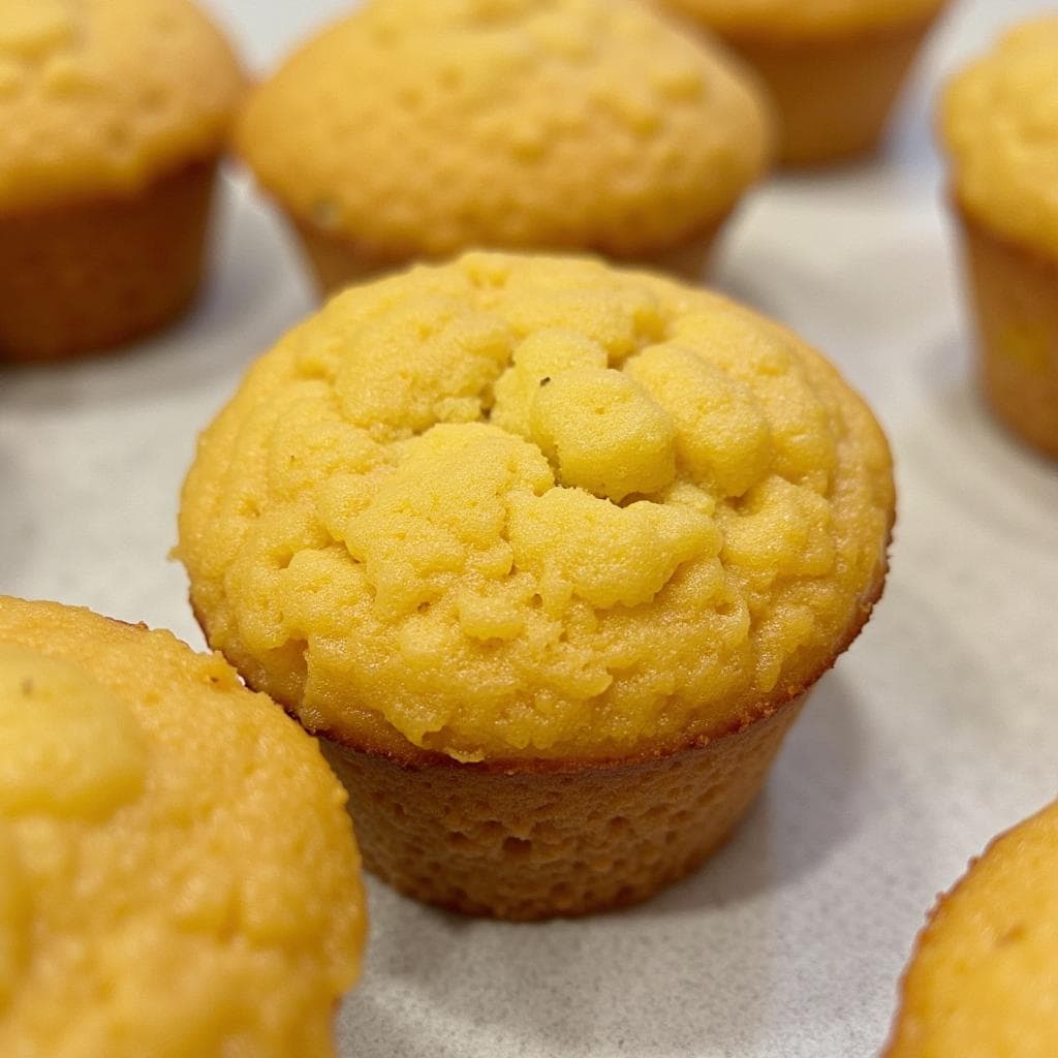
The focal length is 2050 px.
1. Estimate the cornbread muffin located at (537,565)'s real width, not how big it looks in the image. (Unit: centimetres)
roughly 7.3 cm
